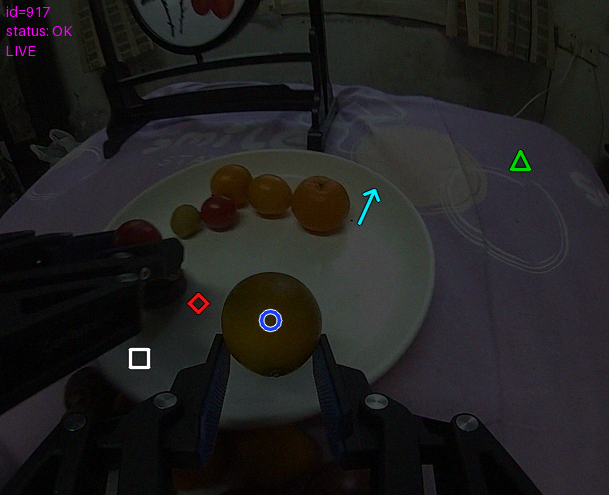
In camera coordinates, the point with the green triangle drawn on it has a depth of 31.4 centimeters.
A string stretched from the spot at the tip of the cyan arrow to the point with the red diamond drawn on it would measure 16.6 centimeters.
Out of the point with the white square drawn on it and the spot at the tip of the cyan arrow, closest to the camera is the point with the white square drawn on it.
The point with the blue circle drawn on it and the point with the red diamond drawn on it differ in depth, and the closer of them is the point with the blue circle drawn on it.
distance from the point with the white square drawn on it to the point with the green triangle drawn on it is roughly 45.0 centimeters
